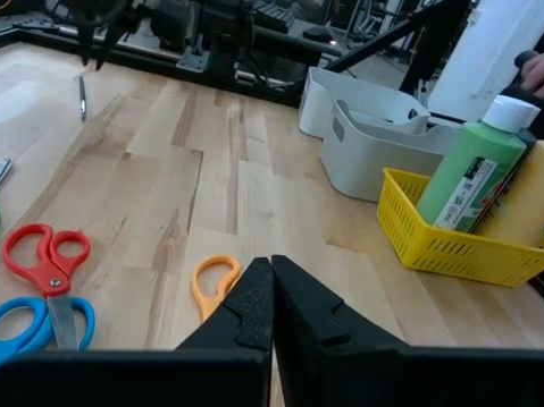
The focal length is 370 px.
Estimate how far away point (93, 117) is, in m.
0.472
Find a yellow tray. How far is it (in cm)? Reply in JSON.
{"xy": [449, 253], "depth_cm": 33.1}
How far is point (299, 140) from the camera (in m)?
0.572
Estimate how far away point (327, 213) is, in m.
0.401
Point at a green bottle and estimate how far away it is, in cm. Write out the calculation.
Position in the image: (486, 151)
Opposite edges: (453, 145), (503, 180)
Size in pixels = √((503 − 453)² + (180 − 145)²) = 61 px
Physical size ≈ 4.8 cm
Depth = focal length × physical size ÷ size in pixels = 370 × 4.8 ÷ 61 = 29.1 cm
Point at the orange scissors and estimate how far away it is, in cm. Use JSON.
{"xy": [206, 302], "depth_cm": 25.2}
